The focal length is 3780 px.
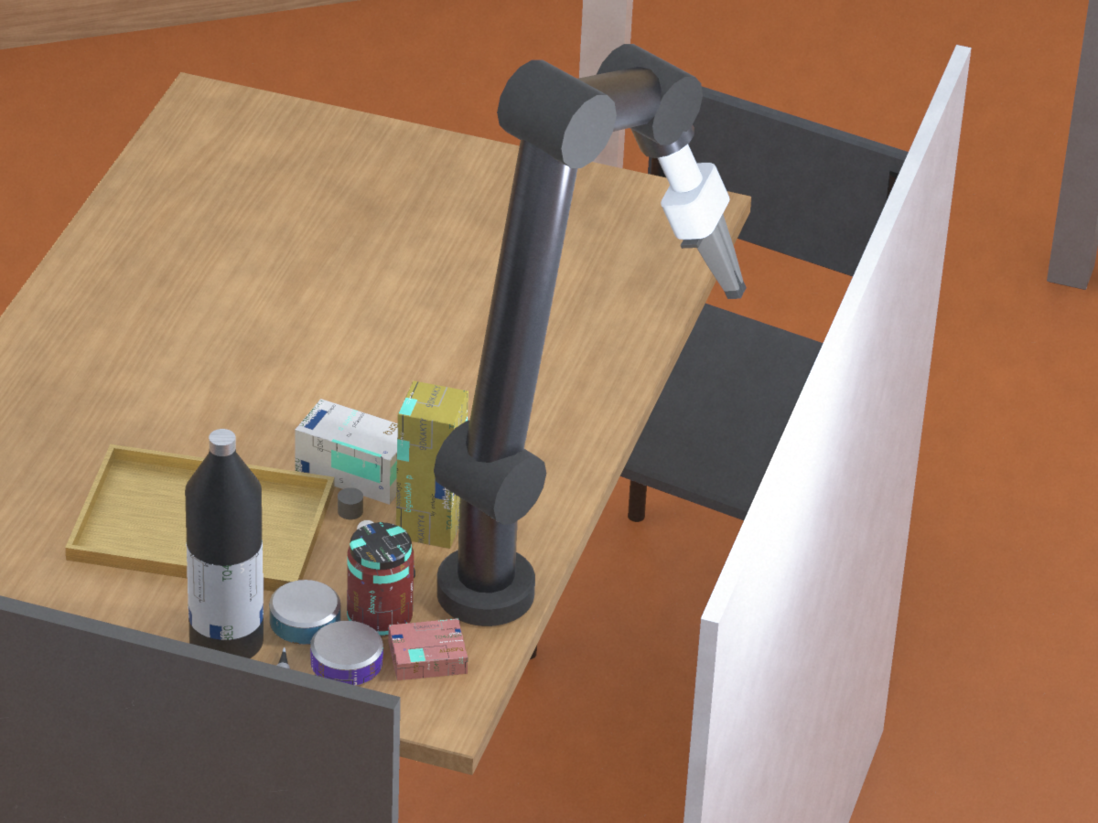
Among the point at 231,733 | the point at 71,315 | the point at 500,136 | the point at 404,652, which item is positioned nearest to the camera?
the point at 231,733

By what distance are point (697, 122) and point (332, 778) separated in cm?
188.9

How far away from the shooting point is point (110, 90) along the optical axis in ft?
23.106

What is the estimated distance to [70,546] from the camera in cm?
457.7

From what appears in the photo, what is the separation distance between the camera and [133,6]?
23.518ft

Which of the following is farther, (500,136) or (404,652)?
(500,136)

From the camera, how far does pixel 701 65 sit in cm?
718.6

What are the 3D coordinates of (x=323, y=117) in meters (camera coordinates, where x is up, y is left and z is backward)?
(0.417, 0.319, -5.346)

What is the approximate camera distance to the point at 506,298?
14.080 ft

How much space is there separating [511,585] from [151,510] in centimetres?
47.3

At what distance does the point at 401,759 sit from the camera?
5684 millimetres

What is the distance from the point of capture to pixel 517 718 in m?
5.763

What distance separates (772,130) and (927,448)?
933 mm

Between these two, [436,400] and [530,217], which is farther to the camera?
[436,400]

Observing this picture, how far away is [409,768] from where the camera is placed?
566.9 cm

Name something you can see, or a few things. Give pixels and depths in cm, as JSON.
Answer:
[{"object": "can", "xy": [347, 652], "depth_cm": 442.6}, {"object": "cylinder", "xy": [349, 503], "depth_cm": 465.2}]

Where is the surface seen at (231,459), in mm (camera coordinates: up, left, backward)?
(-55, 362, -4298)

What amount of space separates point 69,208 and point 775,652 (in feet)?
8.434
